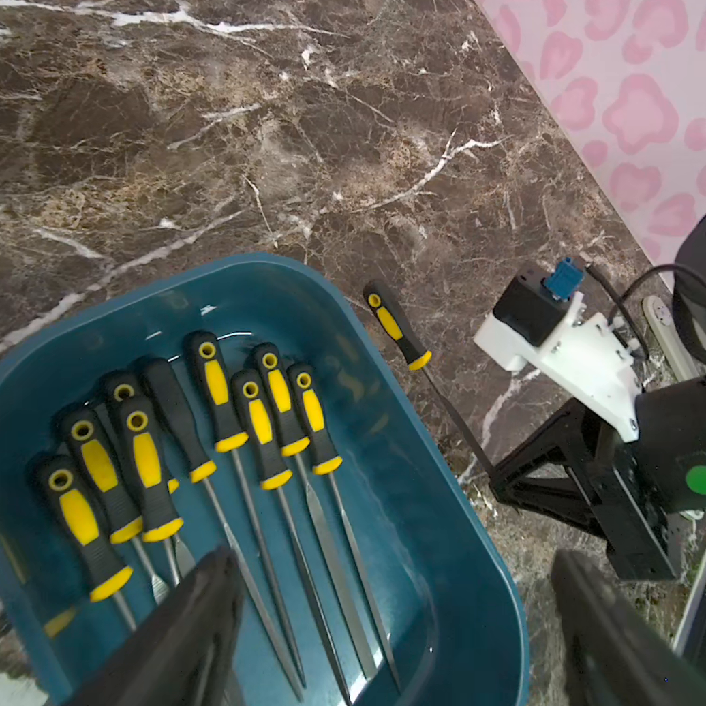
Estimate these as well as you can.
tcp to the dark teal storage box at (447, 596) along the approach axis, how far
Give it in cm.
10.1 centimetres
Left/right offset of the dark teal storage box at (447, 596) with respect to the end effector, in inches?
right by 1.2 inches
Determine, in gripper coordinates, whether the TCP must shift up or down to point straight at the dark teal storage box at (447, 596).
down
